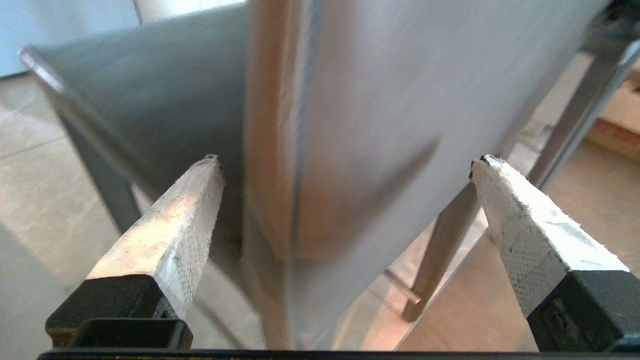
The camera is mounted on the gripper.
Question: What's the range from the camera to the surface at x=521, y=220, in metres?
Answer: 0.098

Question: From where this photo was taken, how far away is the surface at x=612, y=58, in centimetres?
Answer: 53.5

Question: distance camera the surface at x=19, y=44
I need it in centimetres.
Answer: 123.1

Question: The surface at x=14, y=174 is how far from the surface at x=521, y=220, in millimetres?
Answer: 1301

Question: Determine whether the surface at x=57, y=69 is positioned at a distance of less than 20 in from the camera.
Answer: Yes

